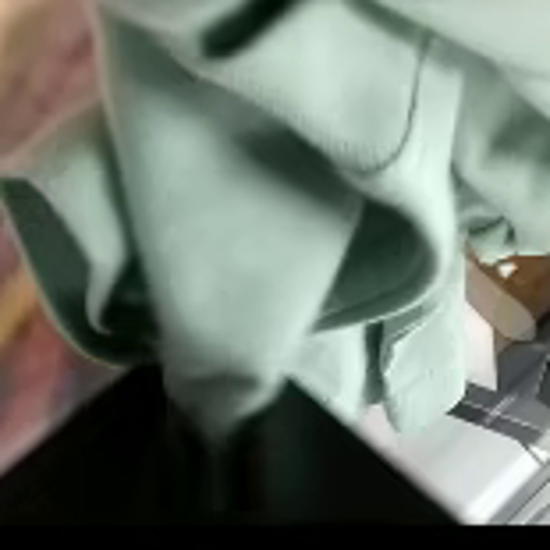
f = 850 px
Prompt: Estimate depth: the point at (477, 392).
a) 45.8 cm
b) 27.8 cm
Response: a)

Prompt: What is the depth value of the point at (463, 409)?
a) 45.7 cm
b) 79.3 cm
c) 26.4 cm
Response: a)

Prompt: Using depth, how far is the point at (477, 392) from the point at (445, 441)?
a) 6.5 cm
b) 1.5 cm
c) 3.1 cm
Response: c)

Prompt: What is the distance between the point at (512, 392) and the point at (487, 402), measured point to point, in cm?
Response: 2.5 cm.

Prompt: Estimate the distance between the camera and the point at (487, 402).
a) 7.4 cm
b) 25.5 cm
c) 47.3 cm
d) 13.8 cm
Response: c)

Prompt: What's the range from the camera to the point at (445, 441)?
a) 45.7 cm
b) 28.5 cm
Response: a)

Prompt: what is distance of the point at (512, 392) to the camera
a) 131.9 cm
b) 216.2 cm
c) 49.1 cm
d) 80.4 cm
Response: c)

